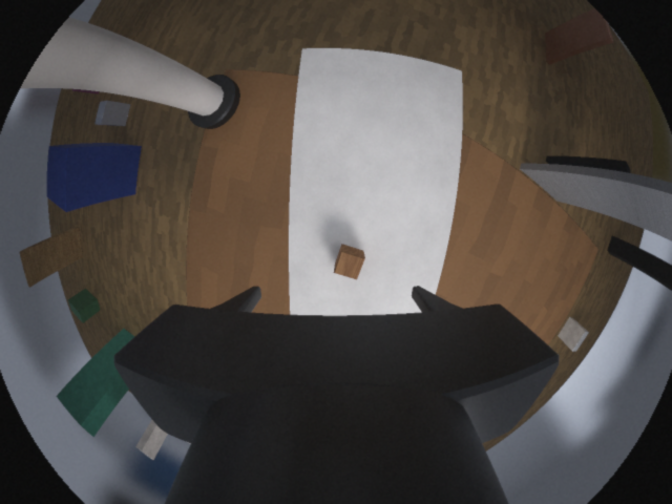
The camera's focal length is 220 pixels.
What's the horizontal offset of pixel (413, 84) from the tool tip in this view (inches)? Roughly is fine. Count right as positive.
4
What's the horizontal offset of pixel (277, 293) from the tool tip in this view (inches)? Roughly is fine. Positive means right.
-4
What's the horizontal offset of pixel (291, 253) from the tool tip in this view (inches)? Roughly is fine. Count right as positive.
-3
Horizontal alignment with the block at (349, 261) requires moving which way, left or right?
right
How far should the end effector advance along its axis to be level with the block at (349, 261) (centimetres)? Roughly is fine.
16
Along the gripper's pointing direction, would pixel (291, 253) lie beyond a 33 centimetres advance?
no
